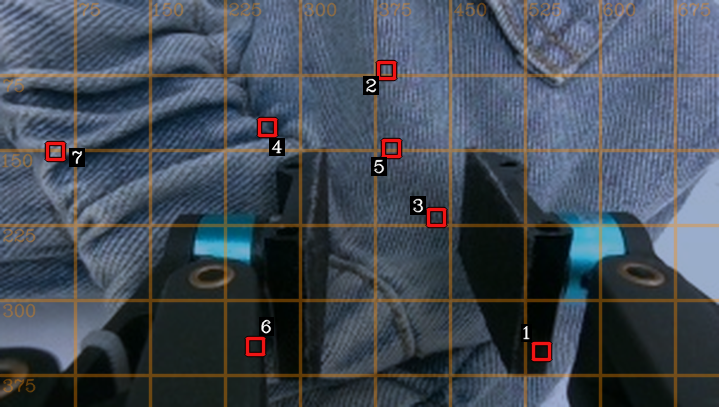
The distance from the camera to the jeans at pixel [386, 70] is 12.1 cm.
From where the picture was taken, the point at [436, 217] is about 11.8 cm away.
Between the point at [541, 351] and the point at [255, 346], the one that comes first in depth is the point at [255, 346].
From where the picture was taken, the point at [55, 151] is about 10.0 cm away.
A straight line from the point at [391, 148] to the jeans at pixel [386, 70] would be 1.8 cm long.
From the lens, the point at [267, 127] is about 12.2 cm away.
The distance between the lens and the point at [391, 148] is 12.0 cm.
